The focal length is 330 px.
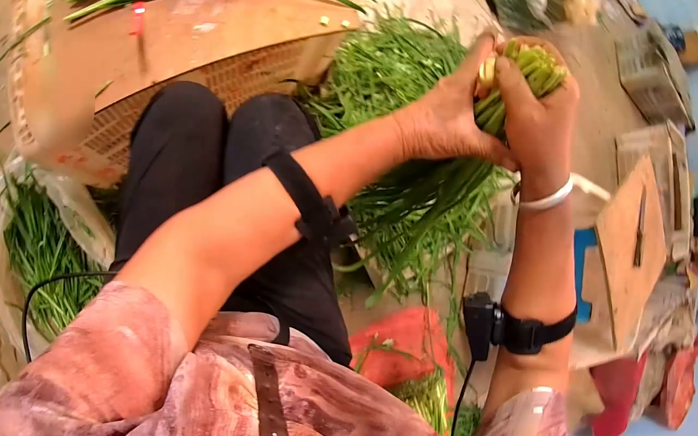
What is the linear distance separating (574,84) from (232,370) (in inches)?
12.75

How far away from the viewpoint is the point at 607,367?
100.0 cm

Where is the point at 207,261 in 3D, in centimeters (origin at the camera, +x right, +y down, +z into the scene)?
(-9.9, 3.0, 21.6)

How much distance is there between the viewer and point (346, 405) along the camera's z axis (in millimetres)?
211

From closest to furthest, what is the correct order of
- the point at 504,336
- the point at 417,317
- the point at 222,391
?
the point at 222,391 < the point at 504,336 < the point at 417,317

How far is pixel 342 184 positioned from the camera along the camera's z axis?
0.26 metres

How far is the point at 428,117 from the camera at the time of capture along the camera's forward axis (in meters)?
0.27

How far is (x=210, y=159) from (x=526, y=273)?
1.203 feet

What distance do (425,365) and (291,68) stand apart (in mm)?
865

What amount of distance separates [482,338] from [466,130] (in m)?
0.20

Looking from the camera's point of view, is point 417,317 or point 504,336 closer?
point 504,336

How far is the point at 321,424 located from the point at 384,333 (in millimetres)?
705

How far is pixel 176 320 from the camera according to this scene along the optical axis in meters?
0.17

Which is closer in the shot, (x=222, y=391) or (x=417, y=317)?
(x=222, y=391)

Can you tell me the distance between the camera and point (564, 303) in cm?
24.6

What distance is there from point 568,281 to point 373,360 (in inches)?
27.70

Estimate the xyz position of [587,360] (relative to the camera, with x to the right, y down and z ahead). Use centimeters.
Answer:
(67.6, 39.5, 69.1)

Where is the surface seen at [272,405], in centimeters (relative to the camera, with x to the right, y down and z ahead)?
(-5.0, 12.0, 18.4)

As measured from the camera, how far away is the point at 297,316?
14.92 inches

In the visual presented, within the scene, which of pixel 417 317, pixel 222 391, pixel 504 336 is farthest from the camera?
pixel 417 317

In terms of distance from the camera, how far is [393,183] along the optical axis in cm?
43.8

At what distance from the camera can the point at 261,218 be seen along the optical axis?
245 mm
